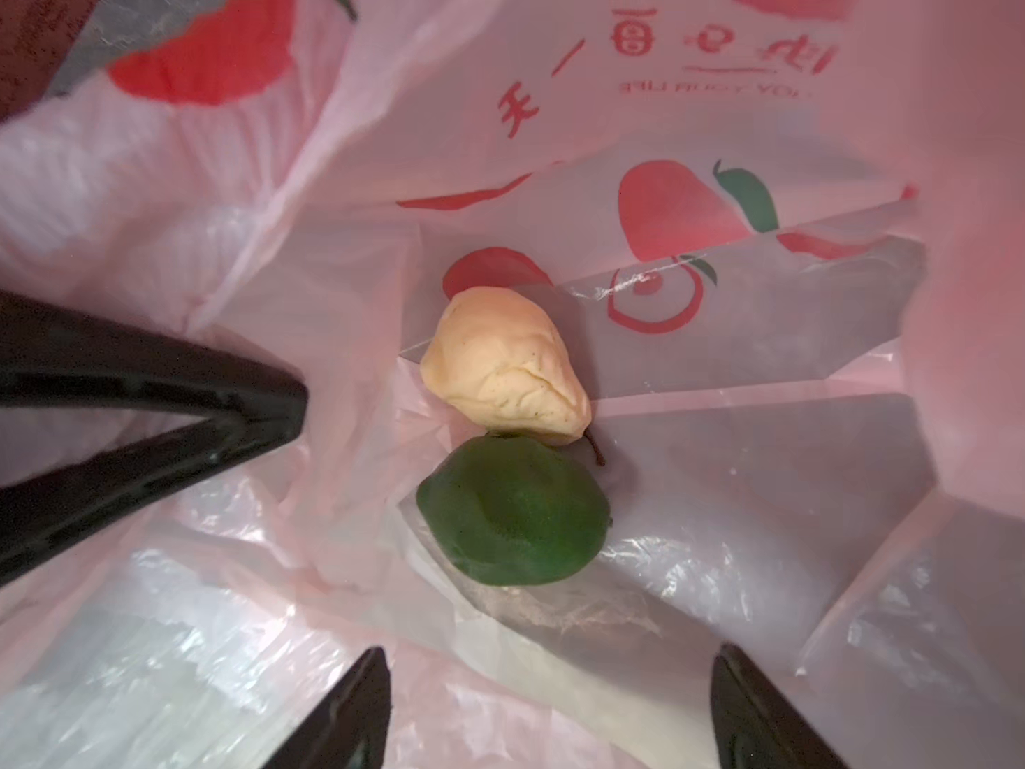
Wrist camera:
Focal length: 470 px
The real width of the green fruit at [512, 505] is roughly 2.7 in.
Judging by eye, the plastic bag at [311, 167] is 2.7 in from the camera.
